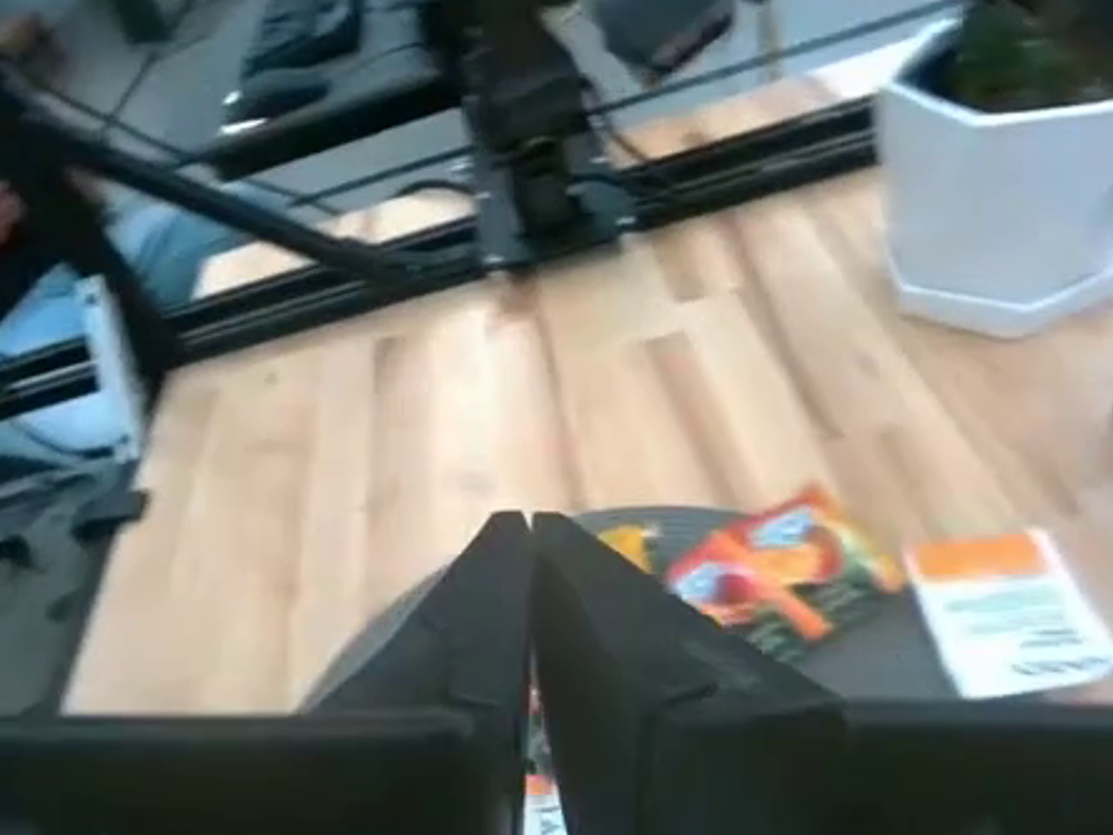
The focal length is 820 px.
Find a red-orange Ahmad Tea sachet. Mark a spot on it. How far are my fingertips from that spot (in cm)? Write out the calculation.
Where the fingertips would meet: at (533, 547), depth ≈ 10.9 cm
Red-orange Ahmad Tea sachet: at (788, 577), depth ≈ 39.7 cm
Ahead = object depth − fingertip depth = 39.7 − 10.9 = 28.8 cm
Right of the fingertips ≈ 15.3 cm
Down from the fingertips ≈ 6.4 cm
Straight-line distance = √(ahead² + right² + down²) = √(28.8² + 15.3² + 6.4²) = 33.2 cm
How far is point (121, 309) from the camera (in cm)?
67.2
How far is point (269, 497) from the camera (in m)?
0.562
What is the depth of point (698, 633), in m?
0.071
